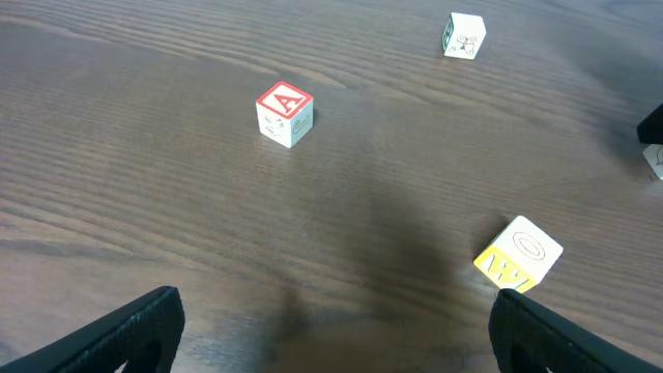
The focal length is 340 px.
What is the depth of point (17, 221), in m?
0.202
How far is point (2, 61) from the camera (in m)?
0.277
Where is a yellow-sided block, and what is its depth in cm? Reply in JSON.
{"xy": [493, 263], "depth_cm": 19.5}
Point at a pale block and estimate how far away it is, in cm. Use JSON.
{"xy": [463, 35], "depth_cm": 31.1}
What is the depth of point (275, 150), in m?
0.248
